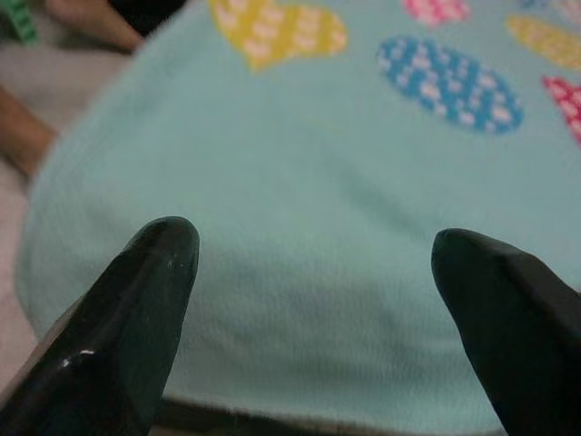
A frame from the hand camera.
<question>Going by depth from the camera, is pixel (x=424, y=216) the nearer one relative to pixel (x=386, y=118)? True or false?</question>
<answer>True</answer>
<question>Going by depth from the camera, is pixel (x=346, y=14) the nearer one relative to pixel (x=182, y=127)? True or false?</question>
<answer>False</answer>
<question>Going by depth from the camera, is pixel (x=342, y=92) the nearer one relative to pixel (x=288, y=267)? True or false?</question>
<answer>False</answer>
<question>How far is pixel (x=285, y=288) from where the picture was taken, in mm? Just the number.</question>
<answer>148</answer>
